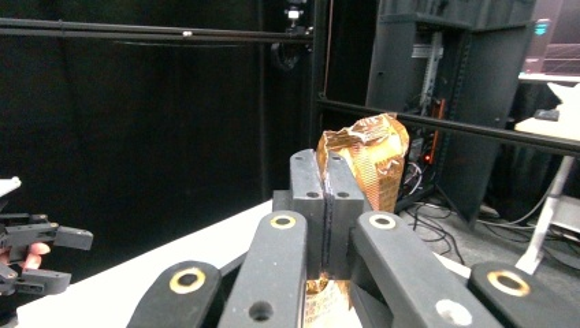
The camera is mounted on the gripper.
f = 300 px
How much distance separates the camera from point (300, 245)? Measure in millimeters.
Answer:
I'd say 64mm.
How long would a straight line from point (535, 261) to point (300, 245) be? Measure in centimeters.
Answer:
approx 185.9cm
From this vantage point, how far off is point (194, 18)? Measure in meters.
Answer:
I'd estimate 1.135m.
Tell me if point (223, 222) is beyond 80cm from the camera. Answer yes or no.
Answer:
No
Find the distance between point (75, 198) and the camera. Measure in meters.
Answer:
Approximately 1.029m.
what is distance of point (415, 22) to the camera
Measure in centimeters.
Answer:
I'd say 134.8cm.
